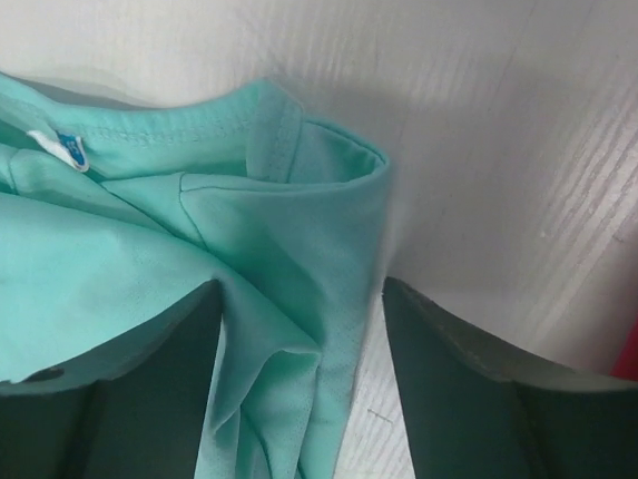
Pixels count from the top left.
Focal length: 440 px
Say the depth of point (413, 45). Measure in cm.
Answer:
12.5
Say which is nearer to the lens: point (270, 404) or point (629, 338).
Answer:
point (629, 338)
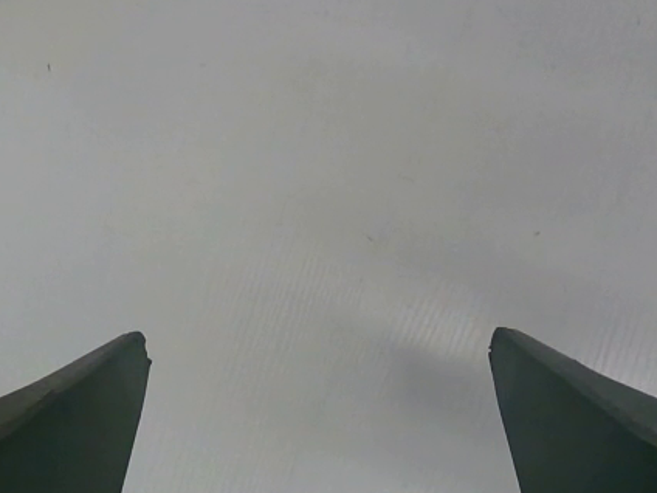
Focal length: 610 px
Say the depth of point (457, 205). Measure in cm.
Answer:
36.6
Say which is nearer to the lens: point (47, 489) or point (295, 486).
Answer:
point (47, 489)
